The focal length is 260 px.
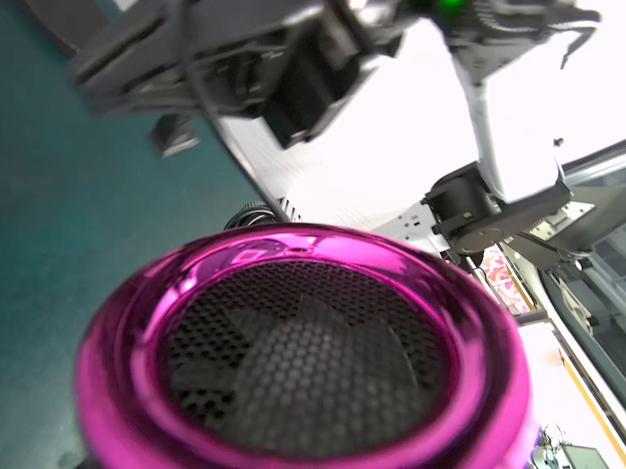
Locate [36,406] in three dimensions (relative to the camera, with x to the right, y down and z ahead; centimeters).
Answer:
(-24.2, 14.1, 22.0)

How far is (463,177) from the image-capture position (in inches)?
14.34

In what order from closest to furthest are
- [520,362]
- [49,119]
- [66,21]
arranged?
1. [520,362]
2. [49,119]
3. [66,21]

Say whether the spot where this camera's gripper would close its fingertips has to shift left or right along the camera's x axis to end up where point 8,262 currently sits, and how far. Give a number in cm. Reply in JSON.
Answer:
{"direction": "left", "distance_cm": 28.3}

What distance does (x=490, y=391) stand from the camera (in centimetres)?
7.4

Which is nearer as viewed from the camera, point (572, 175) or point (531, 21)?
point (531, 21)

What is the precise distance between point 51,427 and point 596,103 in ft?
3.180

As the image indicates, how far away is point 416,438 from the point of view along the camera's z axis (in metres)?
0.063

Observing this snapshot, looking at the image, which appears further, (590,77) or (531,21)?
(590,77)

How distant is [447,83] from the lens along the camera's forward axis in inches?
21.70

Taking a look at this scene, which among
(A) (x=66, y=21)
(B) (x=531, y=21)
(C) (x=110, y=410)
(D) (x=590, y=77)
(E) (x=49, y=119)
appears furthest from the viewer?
(D) (x=590, y=77)

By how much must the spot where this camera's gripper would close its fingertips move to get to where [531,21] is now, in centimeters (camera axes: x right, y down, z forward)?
(13.7, -16.7, 6.6)

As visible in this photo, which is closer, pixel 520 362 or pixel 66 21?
pixel 520 362

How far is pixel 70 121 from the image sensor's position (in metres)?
0.324

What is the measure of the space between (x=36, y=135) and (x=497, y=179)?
1.726 ft

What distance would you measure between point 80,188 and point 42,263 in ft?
0.322

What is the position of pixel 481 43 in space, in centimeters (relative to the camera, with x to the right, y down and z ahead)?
(10.5, -11.2, 16.8)

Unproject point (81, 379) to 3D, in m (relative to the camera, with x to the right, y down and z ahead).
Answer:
(-0.062, 0.036, 0.067)

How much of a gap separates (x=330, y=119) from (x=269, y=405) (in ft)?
0.409

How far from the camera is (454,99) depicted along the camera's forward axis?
57.0 cm

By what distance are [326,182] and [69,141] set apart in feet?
1.737

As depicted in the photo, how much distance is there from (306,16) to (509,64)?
0.516ft

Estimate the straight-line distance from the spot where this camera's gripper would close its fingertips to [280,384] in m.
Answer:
0.023

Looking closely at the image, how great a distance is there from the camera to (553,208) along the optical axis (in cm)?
32.8

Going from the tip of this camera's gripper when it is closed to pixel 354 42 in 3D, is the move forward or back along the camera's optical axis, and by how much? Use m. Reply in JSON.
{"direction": "forward", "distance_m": 0.018}

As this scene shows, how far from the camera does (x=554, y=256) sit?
585mm

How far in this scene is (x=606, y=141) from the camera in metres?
0.611
